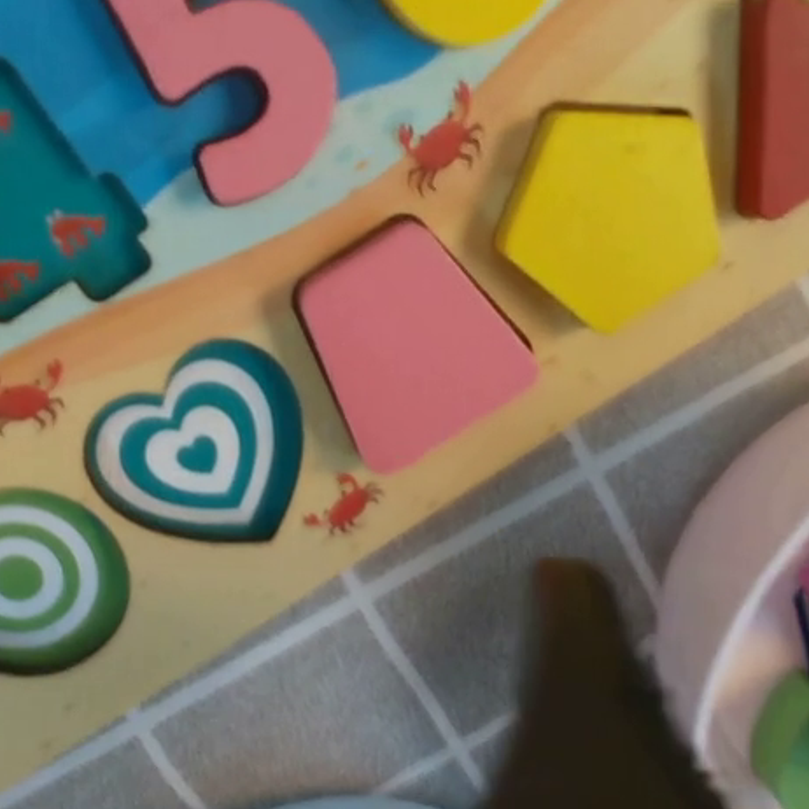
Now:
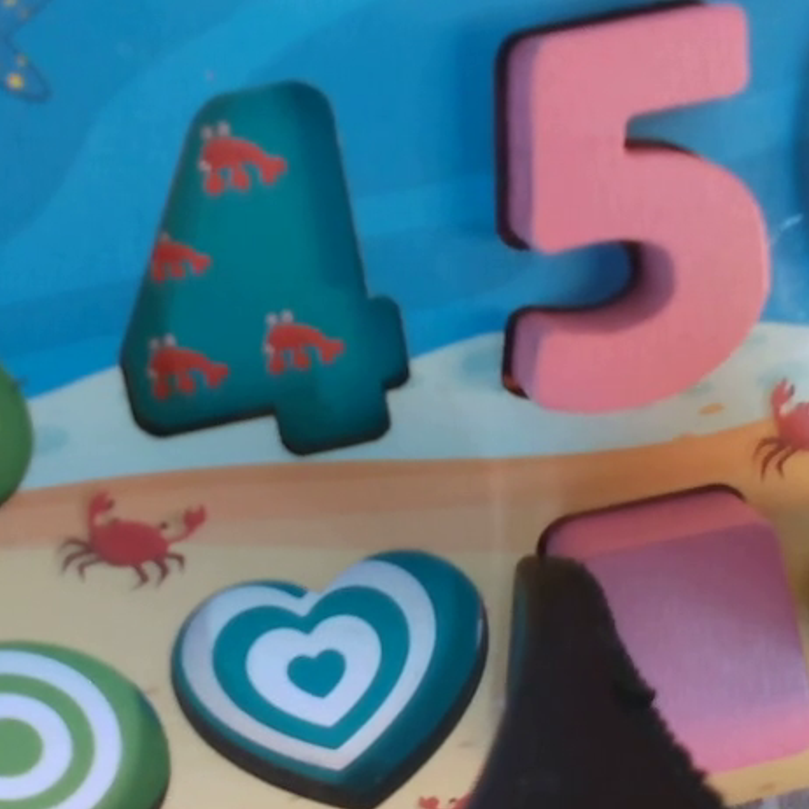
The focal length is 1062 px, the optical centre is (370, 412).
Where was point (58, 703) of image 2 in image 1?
[35, 534]
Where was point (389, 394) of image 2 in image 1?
[140, 237]
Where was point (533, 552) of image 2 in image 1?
[290, 312]
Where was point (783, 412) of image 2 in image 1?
[412, 147]
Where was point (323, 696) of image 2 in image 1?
[210, 471]
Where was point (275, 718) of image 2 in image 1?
[185, 498]
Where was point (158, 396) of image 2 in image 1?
[0, 298]
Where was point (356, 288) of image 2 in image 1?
[86, 175]
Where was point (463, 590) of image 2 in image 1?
[260, 357]
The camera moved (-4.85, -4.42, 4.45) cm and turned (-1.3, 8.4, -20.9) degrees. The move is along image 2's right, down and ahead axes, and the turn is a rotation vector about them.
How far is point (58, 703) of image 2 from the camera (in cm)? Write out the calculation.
Same point in image 1: (35, 534)
Lens distortion: small
With the camera's turn undone = (35, 534) rotated by (1.3, -8.4, 20.9) degrees = (-161, 352)
Disparity in y = 352 - 703 = -351 px
Pixels from centre = 352 - 412 = -60 px
Depth = (focal length * move down - pixels from centre * move ahead) / disparity = (1062 * (-4.42) - (-60) * 4.45) / (-351) = (-4694.04 - (-267)) / (-351) = -4427.04 / (-351) = 12.6 cm
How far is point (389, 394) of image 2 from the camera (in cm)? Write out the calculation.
Same point in image 1: (140, 237)
Lens distortion: small
With the camera's turn undone = (140, 237) rotated by (1.3, -8.4, 20.9) degrees = (60, 103)
Disparity in x = 60 - 389 = -329 px
Pixels from centre = 60 - 370 = -310 px
Depth = (focal length * move right - pixels from centre * move ahead) / disparity = (1062 * (-4.85) - (-310) * 4.45) / (-329) = (-5150.7 - (-1379.5)) / (-329) = -3771.2 / (-329) = 11.5 cm
